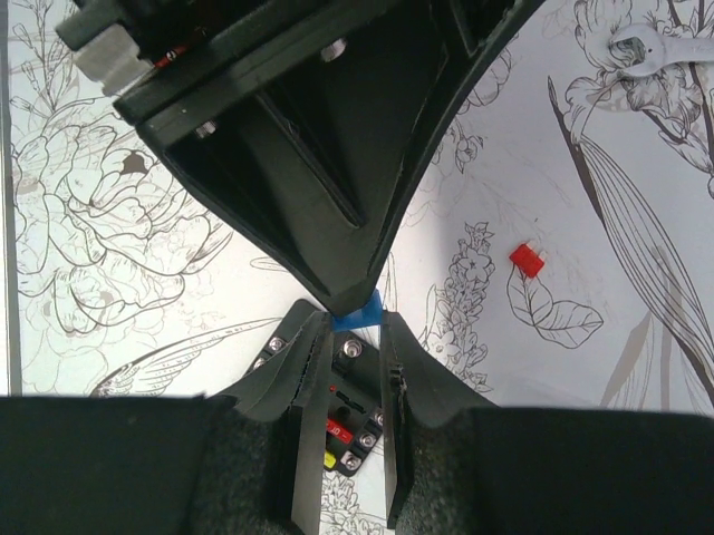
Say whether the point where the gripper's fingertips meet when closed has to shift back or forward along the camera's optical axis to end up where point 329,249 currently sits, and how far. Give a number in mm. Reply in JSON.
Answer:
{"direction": "back", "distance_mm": 30}

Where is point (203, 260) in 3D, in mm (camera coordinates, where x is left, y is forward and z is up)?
(93, 260, 6)

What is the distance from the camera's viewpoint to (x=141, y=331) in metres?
0.256

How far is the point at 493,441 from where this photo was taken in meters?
0.032

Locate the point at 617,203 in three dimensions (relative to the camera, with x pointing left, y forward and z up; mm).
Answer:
(-160, 270, 41)

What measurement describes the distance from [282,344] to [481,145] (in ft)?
0.557

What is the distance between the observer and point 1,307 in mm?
255

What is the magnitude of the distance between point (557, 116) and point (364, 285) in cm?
21.2

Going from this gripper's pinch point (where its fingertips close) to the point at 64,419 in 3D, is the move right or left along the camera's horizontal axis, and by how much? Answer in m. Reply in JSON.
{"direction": "left", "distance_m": 0.017}

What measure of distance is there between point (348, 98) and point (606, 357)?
0.245 meters

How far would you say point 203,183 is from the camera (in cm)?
9.0

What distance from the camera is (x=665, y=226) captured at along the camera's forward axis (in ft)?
0.887

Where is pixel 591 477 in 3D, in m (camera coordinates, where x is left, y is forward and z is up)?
(-0.016, 0.031, -0.015)

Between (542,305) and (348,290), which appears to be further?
(542,305)

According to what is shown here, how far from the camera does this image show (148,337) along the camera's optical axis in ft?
0.840

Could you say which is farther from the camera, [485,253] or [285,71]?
[485,253]

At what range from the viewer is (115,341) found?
0.255m

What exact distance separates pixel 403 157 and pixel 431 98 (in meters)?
0.015

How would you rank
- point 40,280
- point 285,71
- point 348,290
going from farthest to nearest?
point 40,280 > point 348,290 > point 285,71

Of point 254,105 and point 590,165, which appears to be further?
point 590,165

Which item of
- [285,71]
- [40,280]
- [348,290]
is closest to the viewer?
[285,71]

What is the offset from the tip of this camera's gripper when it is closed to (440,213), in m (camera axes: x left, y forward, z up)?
(-0.054, 0.117, 0.052)

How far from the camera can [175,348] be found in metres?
0.256

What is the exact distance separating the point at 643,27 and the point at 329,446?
31.8 cm

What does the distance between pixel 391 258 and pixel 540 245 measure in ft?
0.302

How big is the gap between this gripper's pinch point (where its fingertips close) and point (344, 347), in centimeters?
10.9

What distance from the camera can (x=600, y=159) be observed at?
0.271m
